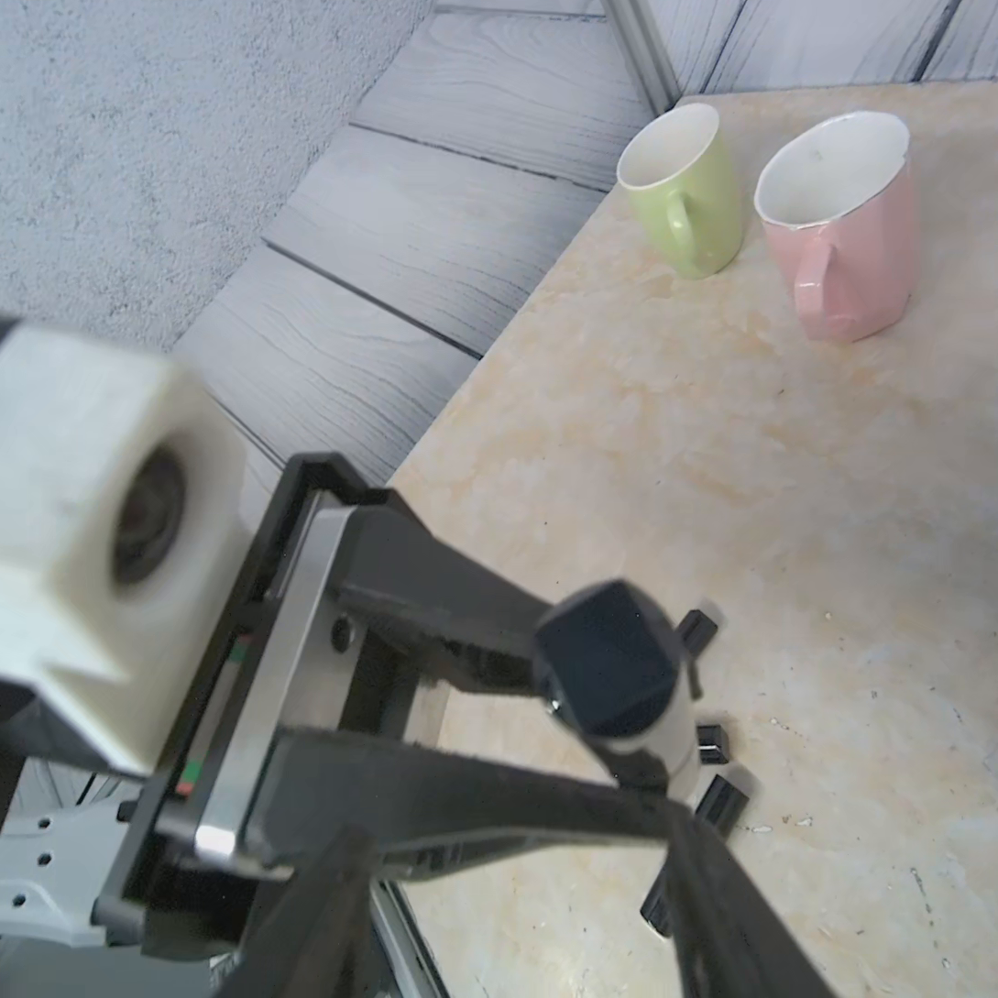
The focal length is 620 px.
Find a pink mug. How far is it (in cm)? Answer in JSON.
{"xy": [809, 182], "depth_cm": 37.6}
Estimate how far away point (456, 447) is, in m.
0.596
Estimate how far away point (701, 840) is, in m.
0.086
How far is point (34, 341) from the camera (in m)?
0.069
